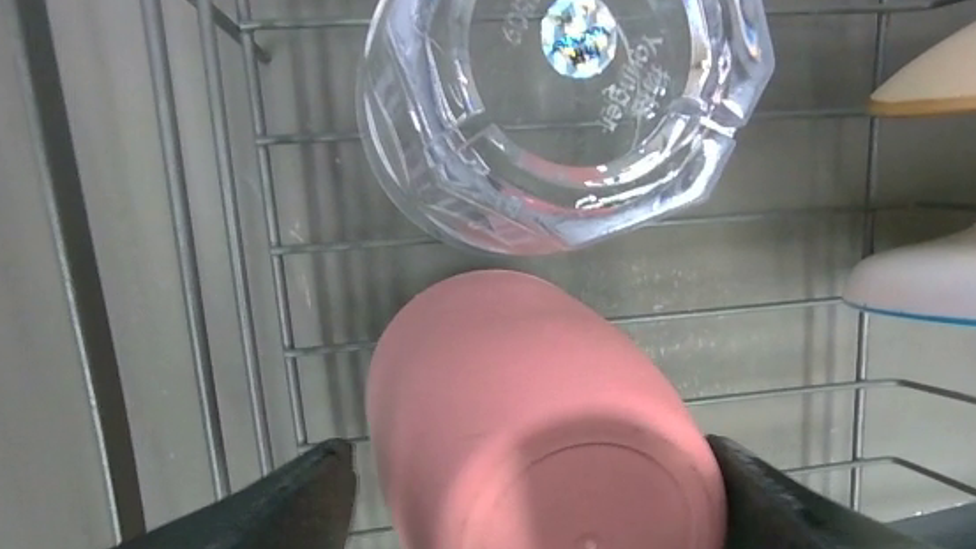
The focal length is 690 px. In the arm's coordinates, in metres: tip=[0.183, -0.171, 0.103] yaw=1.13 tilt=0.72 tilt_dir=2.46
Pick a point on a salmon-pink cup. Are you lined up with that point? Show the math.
Salmon-pink cup: pixel (549, 472)
Spot straight below the gripper: (525, 455)
Error right in the picture ~ -0.005 m (measured parallel to the ground, though from here the point appears right of the landing spot)
Error up in the picture ~ 0.011 m (measured parallel to the ground, though from here the point appears below the landing spot)
Picture right, in the arm's axes = (cos(yaw), sin(yaw)) = (cos(1.13), sin(1.13)) = (0.427, 0.904)
Picture up, in the arm's axes = (-sin(yaw), cos(yaw)) = (-0.904, 0.427)
Move = error right * picture right + error up * picture up = -0.005 * (0.427, 0.904) + 0.011 * (-0.904, 0.427) = (-0.012, 0.000) m
Goal = tip + move = (0.183, -0.171) + (-0.012, 0.000) = (0.171, -0.171) m
Length of the move = sqrt((-0.012)**2 + 0.000**2) = 0.012 m
Lined up (within 0.02 m)? 0.012 < 0.02, so yes
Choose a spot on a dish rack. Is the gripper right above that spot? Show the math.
Dish rack: pixel (341, 260)
Spot straight below the gripper: (525, 455)
Error right in the picture ~ -0.042 m
Error up in the picture ~ 0.041 m
Picture right, in the arm's axes = (cos(yaw), sin(yaw)) = (cos(1.13), sin(1.13)) = (0.427, 0.904)
Picture up, in the arm's axes = (-sin(yaw), cos(yaw)) = (-0.904, 0.427)
Move = error right * picture right + error up * picture up = -0.042 * (0.427, 0.904) + 0.041 * (-0.904, 0.427) = (-0.055, -0.020) m
Goal = tip + move = (0.183, -0.171) + (-0.055, -0.020) = (0.128, -0.191) m
Length of the move = sqrt((-0.055)**2 + (-0.020)**2) = 0.059 m
Lined up (within 0.02 m)? 0.059 >= 0.02, so no
